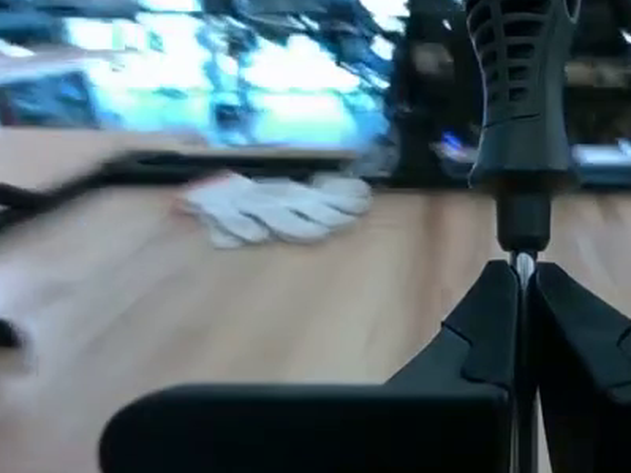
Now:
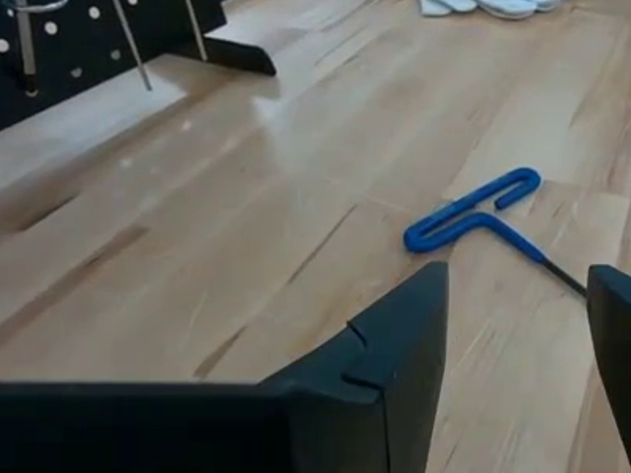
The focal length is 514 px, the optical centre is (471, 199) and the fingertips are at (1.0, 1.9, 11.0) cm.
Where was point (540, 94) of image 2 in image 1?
[334, 323]
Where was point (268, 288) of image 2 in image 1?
out of view
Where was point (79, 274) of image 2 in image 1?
out of view
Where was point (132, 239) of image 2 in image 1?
out of view
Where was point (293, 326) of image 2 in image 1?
out of view
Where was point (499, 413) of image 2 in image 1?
out of view
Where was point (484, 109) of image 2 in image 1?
[279, 350]
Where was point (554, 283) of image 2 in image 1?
out of view
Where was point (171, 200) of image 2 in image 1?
out of view
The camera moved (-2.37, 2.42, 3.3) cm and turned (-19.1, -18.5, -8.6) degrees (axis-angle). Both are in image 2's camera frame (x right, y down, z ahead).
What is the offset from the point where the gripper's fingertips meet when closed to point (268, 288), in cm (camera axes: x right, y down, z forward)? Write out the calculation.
Match in image 1: out of view, so can't triangulate
Estimated depth ~ 21.2 cm
Right of the camera = (x - centre x) * depth / focal length = (268 - 471) * 21.2 / 514 = -8.4 cm
Down from the camera = (y - centre y) * depth / focal length = (288 - 199) * 21.2 / 514 = 3.7 cm
From the fingertips = (right, down, depth) - fingertips = (-8.4, 3.7, 21.2) - (1.0, 1.9, 11.0) = (-9.4, 1.8, 10.2) cm
Would the fingertips close on that exact spot? no
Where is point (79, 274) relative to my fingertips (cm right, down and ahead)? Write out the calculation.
Match in image 1: out of view, so can't triangulate
Estimated depth ~ 21.9 cm
Right of the camera ~ -16.9 cm
Down from the camera ~ 3.2 cm
From the fingertips = (right, down, depth) - fingertips = (-16.9, 3.2, 21.9) - (1.0, 1.9, 11.0) = (-17.9, 1.3, 10.9) cm
Would the fingertips close on that exact spot? no
